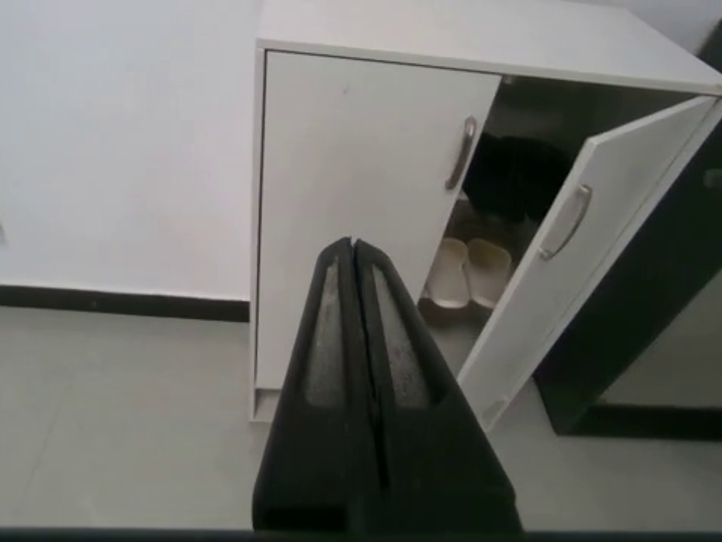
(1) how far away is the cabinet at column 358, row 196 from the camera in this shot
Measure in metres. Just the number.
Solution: 0.641
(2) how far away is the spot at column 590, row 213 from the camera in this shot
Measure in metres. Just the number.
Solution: 0.581
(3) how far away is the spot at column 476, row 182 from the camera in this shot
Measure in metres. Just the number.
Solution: 0.756
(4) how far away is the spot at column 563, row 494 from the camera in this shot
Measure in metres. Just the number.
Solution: 1.103
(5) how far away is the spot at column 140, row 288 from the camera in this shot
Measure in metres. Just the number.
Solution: 1.137
